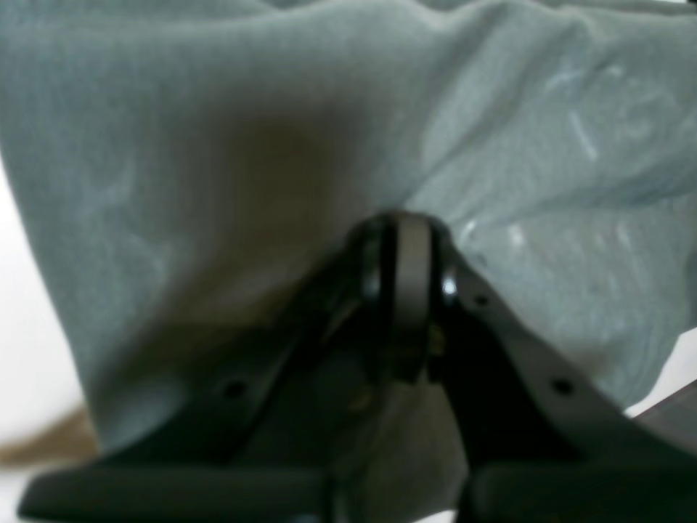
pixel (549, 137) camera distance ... 12.4cm.
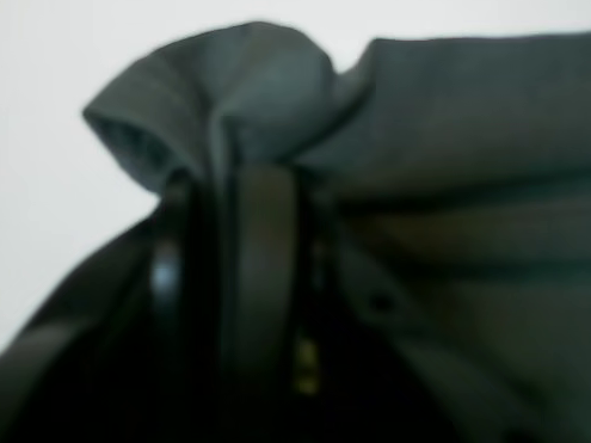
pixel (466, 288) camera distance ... 14.2cm.
